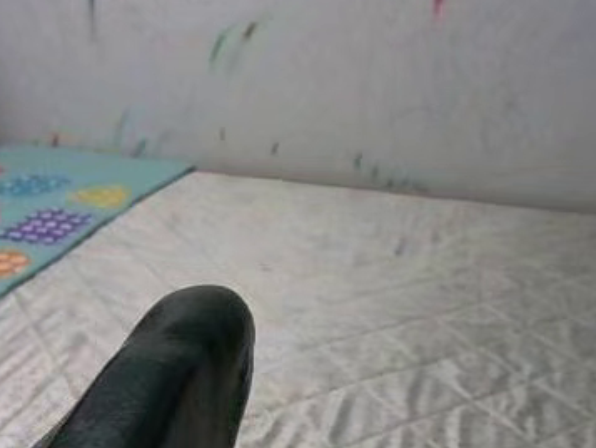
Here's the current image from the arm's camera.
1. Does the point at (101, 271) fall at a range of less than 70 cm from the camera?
No
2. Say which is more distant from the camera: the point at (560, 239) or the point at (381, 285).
The point at (560, 239)
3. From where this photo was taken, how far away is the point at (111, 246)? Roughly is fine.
Roughly 120 cm
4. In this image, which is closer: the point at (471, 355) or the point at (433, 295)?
The point at (471, 355)
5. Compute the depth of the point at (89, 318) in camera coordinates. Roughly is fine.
Roughly 97 cm
